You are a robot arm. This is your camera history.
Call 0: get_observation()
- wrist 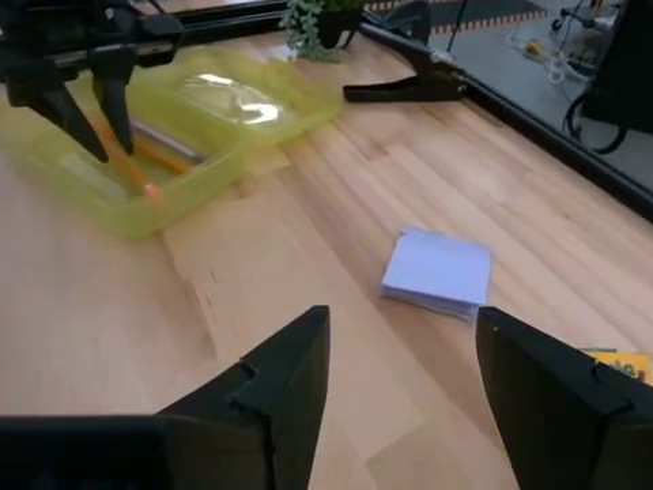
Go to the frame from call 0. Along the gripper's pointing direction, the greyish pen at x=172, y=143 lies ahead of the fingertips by 0.33 m.
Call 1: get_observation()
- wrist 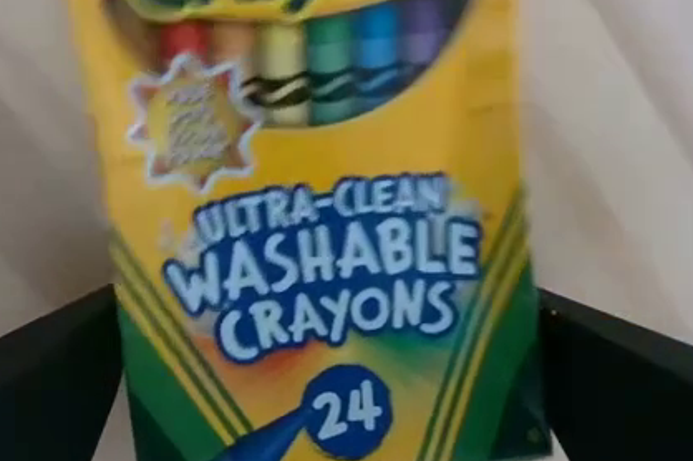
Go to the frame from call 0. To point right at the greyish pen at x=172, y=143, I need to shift 0.20 m to the left and 0.00 m up.
